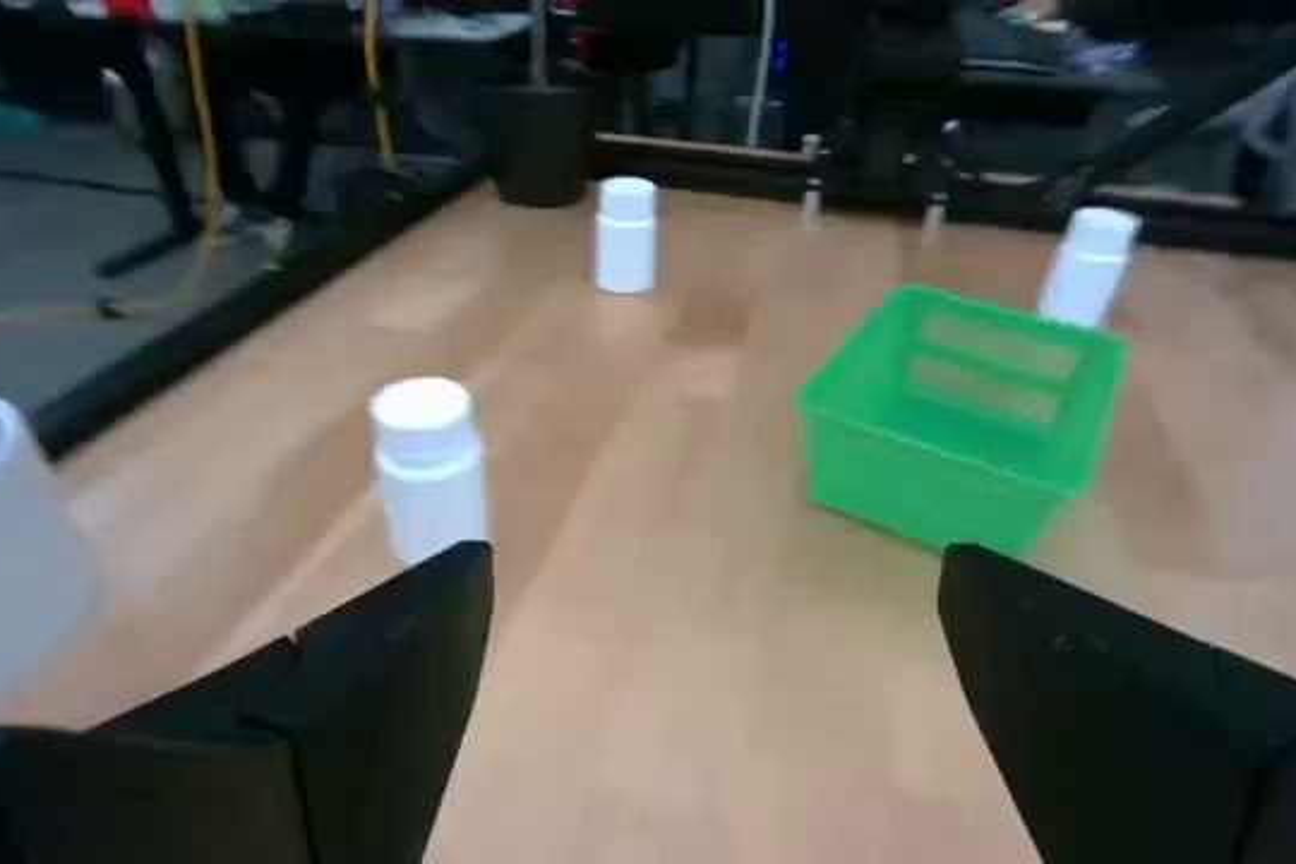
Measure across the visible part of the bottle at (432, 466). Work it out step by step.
True size ≈ 4.0 cm
Edges: (377, 478), (483, 457)
Size in pixels = sqrt((483 - 377)^2 + (478 - 457)^2) = 108 px
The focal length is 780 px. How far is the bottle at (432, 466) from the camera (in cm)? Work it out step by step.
Depth = focal length * true size / size in pixels = 780 * 4.0 / 108 = 28.9 cm
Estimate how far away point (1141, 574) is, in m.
0.32
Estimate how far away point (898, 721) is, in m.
0.26
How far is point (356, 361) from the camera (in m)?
0.45
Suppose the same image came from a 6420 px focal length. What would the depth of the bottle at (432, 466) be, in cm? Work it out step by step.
Depth = focal length * true size / size in pixels = 6420 * 4.0 / 108 = 237.8 cm
